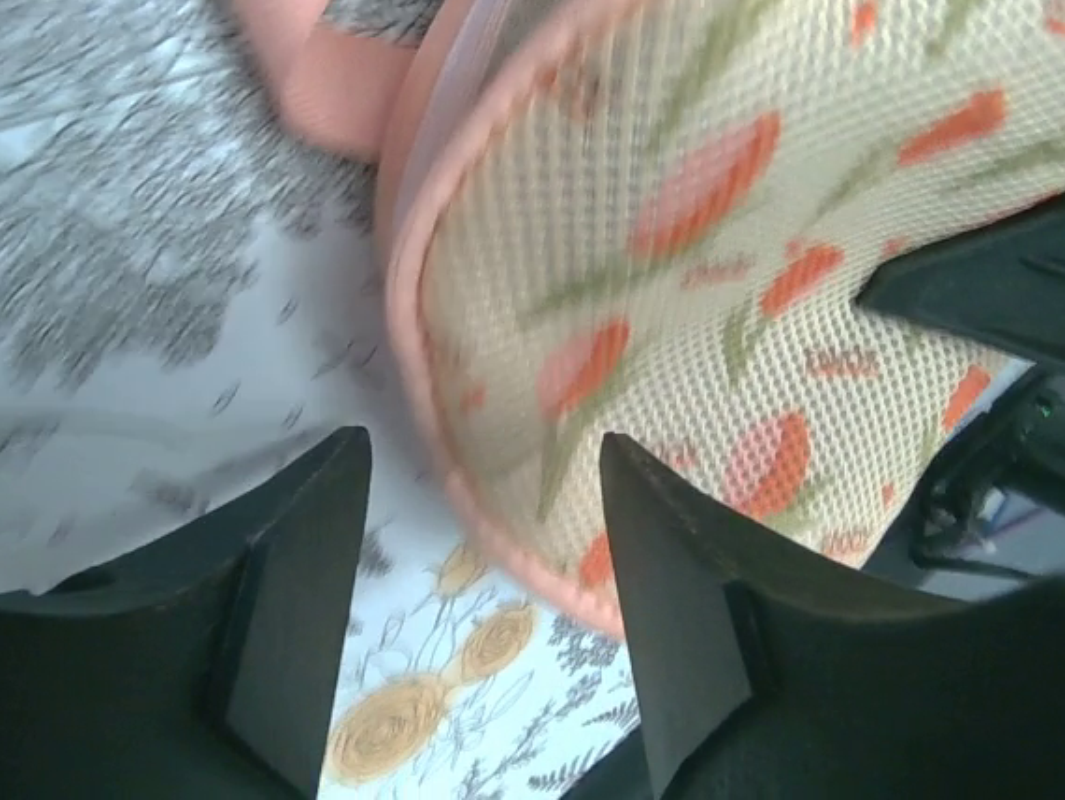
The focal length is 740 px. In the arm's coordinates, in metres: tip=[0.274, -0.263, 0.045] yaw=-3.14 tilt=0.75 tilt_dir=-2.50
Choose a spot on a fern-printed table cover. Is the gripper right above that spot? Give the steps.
Fern-printed table cover: pixel (144, 285)
Going straight down, the gripper lands at: (479, 443)
Offset right in the picture ≈ -0.052 m
Offset up in the picture ≈ 0.037 m
Picture right, in the arm's axes = (cos(yaw), sin(yaw)) = (cos(-3.14), sin(-3.14)) = (-1.000, -0.002)
Picture up, in the arm's axes = (-sin(yaw), cos(yaw)) = (0.002, -1.000)
Move = offset right · picture right + offset up · picture up = -0.052 · (-1.000, -0.002) + 0.037 · (0.002, -1.000) = (0.052, -0.037) m
New position = tip + move = (0.274, -0.263) + (0.052, -0.037) = (0.326, -0.300) m
Distance to move = √(0.052² + (-0.037)²) = 0.064 m
Lined up (within 0.02 m)? 0.064 ≥ 0.02, so no
